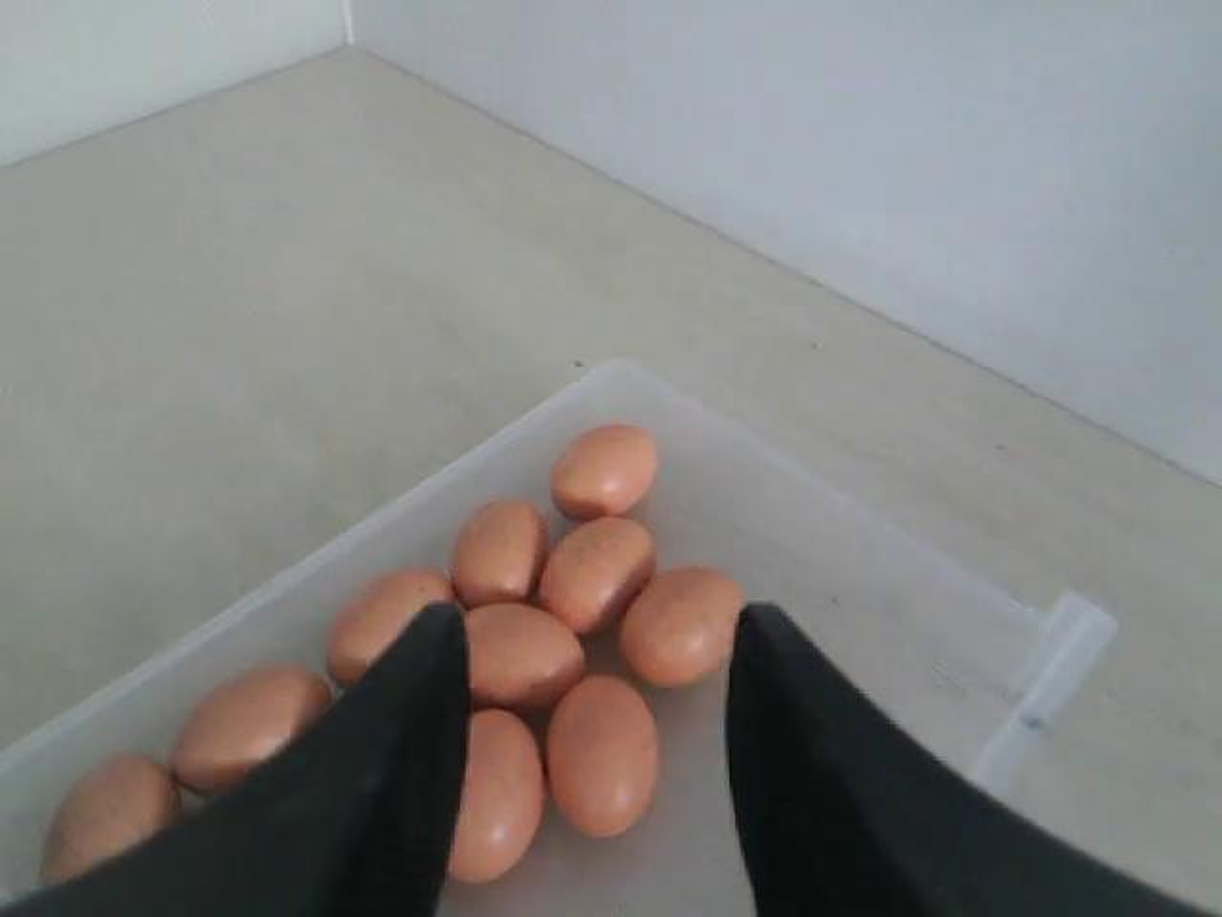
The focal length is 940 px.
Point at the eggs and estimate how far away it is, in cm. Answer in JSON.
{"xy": [596, 566], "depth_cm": 39.3}
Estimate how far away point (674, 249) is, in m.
0.65
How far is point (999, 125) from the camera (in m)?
0.47
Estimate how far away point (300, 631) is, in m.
0.42
